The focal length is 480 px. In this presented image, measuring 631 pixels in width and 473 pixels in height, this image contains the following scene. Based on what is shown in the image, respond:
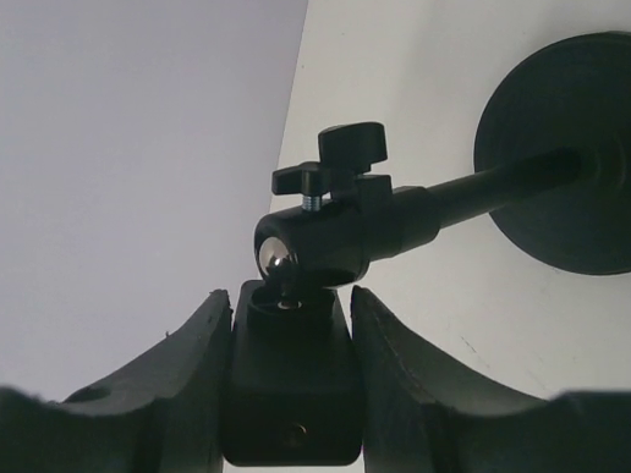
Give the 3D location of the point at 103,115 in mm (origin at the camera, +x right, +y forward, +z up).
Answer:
(-155, 343, 89)

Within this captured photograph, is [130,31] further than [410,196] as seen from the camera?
Yes

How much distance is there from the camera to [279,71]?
405 millimetres

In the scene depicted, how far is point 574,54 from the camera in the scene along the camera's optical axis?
0.216 meters

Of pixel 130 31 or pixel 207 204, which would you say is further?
pixel 207 204

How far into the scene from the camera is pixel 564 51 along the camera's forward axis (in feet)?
0.719

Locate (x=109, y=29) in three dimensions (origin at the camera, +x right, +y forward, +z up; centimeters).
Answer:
(-13.6, 30.8, 13.6)

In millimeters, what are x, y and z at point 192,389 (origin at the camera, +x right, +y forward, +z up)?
(-21, 79, -26)

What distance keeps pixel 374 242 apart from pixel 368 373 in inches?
1.91

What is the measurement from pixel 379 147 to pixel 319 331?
0.056 metres

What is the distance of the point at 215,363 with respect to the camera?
0.099m

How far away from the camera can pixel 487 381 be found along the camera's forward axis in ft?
0.252

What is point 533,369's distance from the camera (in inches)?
11.37

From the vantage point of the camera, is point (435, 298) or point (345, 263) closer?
point (345, 263)

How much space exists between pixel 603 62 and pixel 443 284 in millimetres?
168

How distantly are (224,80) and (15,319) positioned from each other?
283 mm

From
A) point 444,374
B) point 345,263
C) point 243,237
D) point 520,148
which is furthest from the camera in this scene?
point 243,237

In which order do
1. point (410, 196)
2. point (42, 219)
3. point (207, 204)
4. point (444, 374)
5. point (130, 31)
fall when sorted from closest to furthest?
point (444, 374) < point (410, 196) < point (130, 31) < point (42, 219) < point (207, 204)

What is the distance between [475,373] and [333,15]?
33.3 centimetres

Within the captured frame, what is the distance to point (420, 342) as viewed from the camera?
9.9 centimetres

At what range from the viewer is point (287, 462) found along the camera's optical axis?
0.108 m

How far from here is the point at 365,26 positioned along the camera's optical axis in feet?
1.089

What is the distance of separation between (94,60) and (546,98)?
27.8 centimetres
